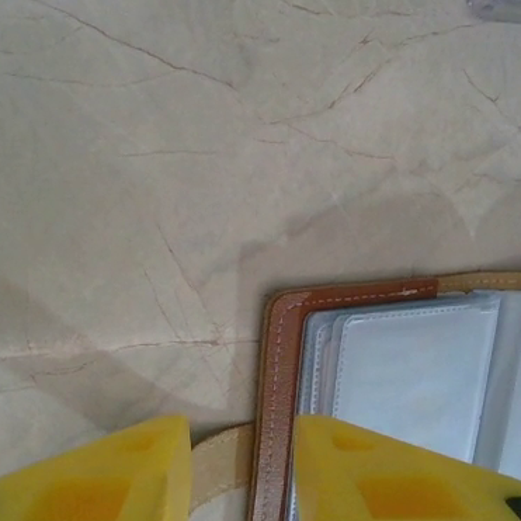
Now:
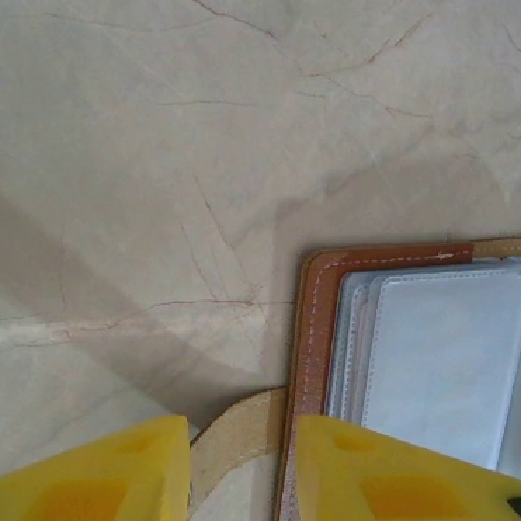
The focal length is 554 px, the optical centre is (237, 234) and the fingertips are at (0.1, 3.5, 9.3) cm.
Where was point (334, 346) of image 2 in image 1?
[300, 382]
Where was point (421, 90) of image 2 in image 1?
[382, 133]
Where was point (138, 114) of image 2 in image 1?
[99, 166]
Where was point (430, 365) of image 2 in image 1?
[396, 399]
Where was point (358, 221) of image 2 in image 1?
[321, 260]
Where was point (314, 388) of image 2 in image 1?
[281, 424]
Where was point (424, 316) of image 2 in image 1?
[388, 352]
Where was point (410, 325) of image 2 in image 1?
[375, 360]
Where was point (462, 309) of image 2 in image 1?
[427, 344]
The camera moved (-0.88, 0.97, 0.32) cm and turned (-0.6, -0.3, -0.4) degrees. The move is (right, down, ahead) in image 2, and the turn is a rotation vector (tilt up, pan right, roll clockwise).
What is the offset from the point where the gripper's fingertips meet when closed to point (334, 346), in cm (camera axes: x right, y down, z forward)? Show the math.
In image 1: (300, 382)
Lens distortion: small
With the camera's turn undone = (300, 382) rotated by (0.6, 0.3, 0.4) degrees = (302, 376)
Shift in x = 302 - 334 = -32 px
Pixels from centre = 302 - 237 = 65 px
Depth = (focal length × move right - pixels from centre × move ahead) / shift = (554 × (-0.88) - 65 × 0.32) / (-32) = (-487.52 - 20.8) / (-32) = -508.32 / (-32) = 15.9 cm
Right of the camera = (x - centre x) × depth / focal length = (334 - 237) × 15.9 / 554 = 2.8 cm
Down from the camera = (y - centre y) × depth / focal length = (346 - 234) × 15.9 / 554 = 3.2 cm
From the fingertips = (right, down, depth) - fingertips = (2.8, 3.2, 15.9) - (0.1, 3.5, 9.3) = (2.7, -0.3, 6.6) cm
Would closing now pinch that exact spot? no
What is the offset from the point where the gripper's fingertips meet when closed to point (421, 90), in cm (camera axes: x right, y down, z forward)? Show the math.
In image 1: (382, 133)
Lens distortion: small
With the camera's turn undone = (382, 133) rotated by (0.6, 0.3, 0.4) degrees = (386, 128)
Shift in y = 128 - 90 = 38 px
Pixels from centre = 128 - 234 = -106 px
Depth = (focal length × move down - pixels from centre × move ahead) / shift = (554 × 0.97 - (-106) × 0.32) / 38 = (537.38 - (-33.92)) / 38 = 571.3 / 38 = 15.0 cm
Right of the camera = (x - centre x) × depth / focal length = (421 - 237) × 15.0 / 554 = 5.0 cm
Down from the camera = (y - centre y) × depth / focal length = (90 - 234) × 15.0 / 554 = -3.9 cm
From the fingertips = (right, down, depth) - fingertips = (5.0, -3.9, 15.0) - (0.1, 3.5, 9.3) = (4.9, -7.4, 5.7) cm
Would closing now pinch that exact spot? no
